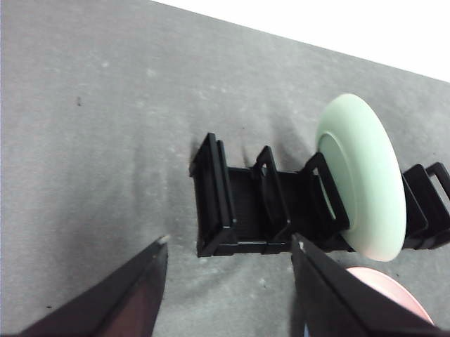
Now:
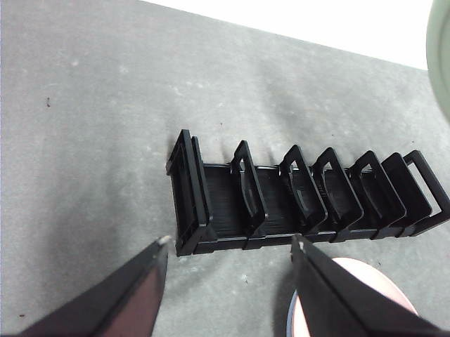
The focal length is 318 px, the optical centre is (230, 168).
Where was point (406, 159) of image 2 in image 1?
[428, 171]
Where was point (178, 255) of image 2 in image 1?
[199, 256]
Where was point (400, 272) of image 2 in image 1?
[419, 285]
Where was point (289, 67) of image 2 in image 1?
[311, 74]
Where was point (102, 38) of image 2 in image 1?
[131, 41]
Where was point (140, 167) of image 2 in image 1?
[164, 168]
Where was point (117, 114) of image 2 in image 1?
[144, 116]
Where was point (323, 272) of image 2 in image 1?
on the gripper
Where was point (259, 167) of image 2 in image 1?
[281, 173]
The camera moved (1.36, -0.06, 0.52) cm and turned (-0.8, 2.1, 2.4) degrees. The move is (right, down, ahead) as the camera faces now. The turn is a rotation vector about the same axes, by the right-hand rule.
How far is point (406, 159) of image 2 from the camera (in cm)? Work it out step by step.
Match in image 1: (428, 171)
Lens distortion: small
With the camera's turn undone = (428, 171) rotated by (0.8, -2.1, -2.4) degrees = (412, 159)
Disparity in x = 412 − 406 = 6 px, too small to triangulate
Depth ≈ 53.0 cm
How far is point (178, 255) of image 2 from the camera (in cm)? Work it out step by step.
Match in image 1: (199, 256)
Lens distortion: small
With the camera's turn undone = (199, 256) rotated by (0.8, -2.1, -2.4) degrees = (191, 253)
Disparity in x = 191 − 178 = 13 px
Pixels from centre = 191 − 230 = -39 px
Depth = (focal length × move right − pixels from centre × move ahead) ÷ disparity = (318 × 1.36 − (-39) × 0.52) ÷ 13 = (432.48 − (-20.28)) ÷ 13 = 452.76 ÷ 13 = 34.8 cm
